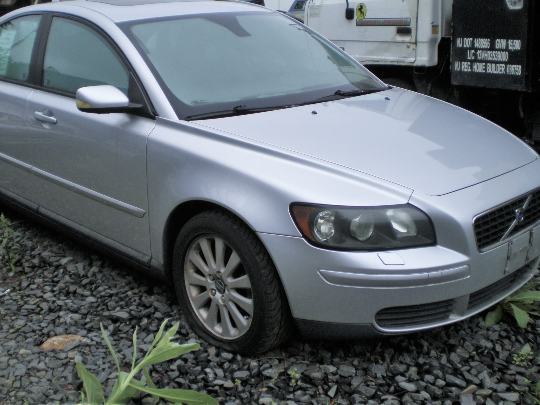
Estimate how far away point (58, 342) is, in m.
3.07
